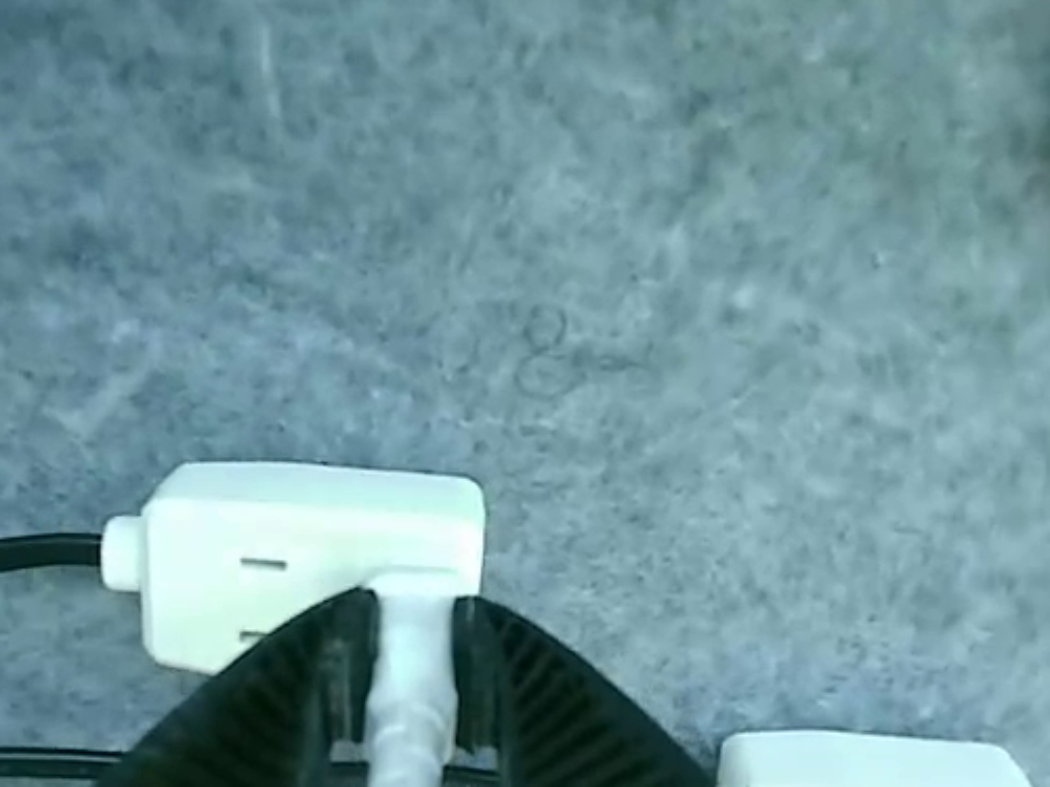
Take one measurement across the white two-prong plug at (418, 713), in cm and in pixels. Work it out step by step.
True size ≈ 1.1 cm
Edge pixels: (366, 712), (456, 714)
Apparent size = √((456 − 366)² + (714 − 712)²) = 90 px
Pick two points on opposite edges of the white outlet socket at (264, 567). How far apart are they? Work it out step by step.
True size ≈ 5.9 cm
Edge pixels: (101, 567), (481, 567)
Apparent size = 481 − 101 = 380 px
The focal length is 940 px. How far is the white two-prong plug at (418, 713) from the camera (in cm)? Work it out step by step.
Distance from the camera = focal length × true size / apparent size = 940 × 1.1 / 90 = 11.5 cm
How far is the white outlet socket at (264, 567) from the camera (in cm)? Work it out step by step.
Distance from the camera = focal length × true size / apparent size = 940 × 5.9 / 380 = 14.6 cm
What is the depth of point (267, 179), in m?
0.135
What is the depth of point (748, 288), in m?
0.146
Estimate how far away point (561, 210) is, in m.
0.139
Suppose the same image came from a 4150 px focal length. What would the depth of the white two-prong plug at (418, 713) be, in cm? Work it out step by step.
Distance from the camera = focal length × true size / apparent size = 4150 × 1.1 / 90 = 50.7 cm
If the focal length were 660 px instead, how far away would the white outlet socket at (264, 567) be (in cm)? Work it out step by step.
Distance from the camera = focal length × true size / apparent size = 660 × 5.9 / 380 = 10.2 cm
